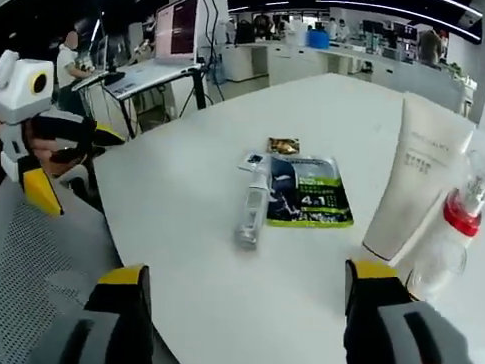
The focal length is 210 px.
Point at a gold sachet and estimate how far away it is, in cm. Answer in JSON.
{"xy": [279, 145], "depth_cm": 41.0}
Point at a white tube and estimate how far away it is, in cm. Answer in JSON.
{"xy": [414, 183], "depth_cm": 12.4}
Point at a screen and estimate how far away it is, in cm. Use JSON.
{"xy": [179, 28], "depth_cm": 53.3}
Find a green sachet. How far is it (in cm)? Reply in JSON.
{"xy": [309, 191], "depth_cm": 30.0}
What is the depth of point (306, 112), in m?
0.546
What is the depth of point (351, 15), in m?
3.713
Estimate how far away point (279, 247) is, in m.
0.234
